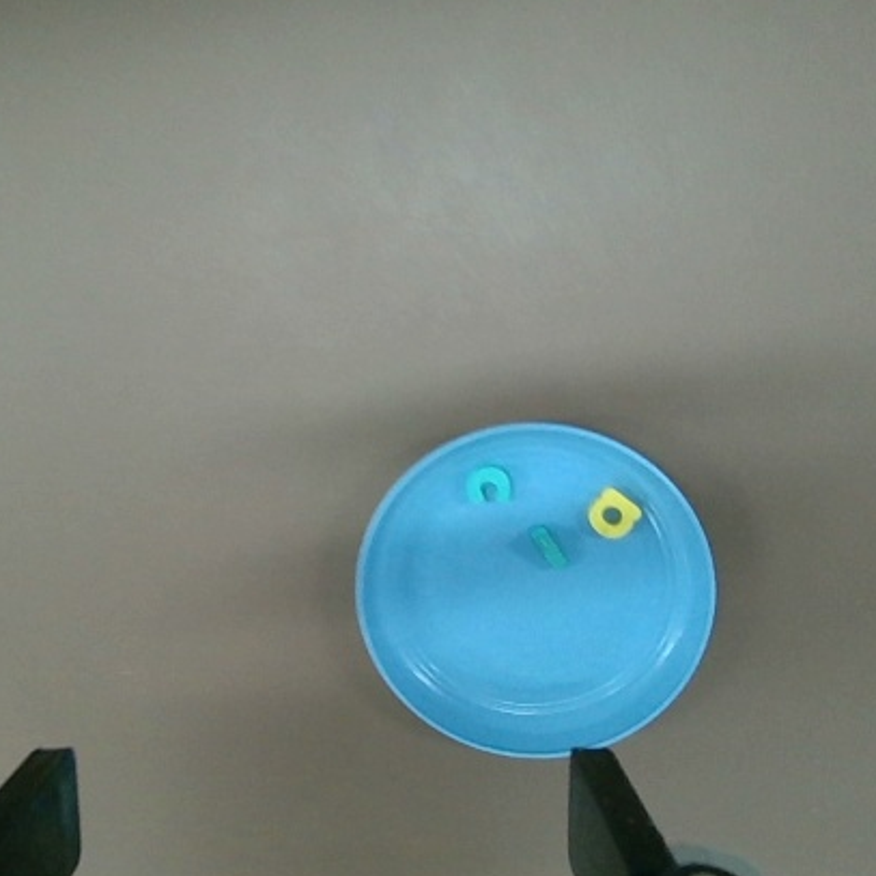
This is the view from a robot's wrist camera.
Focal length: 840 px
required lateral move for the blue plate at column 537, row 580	right
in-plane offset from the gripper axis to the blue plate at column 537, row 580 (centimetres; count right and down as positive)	[10.0, 3.9]
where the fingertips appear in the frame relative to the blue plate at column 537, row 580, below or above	below
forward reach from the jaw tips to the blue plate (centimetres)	31.2
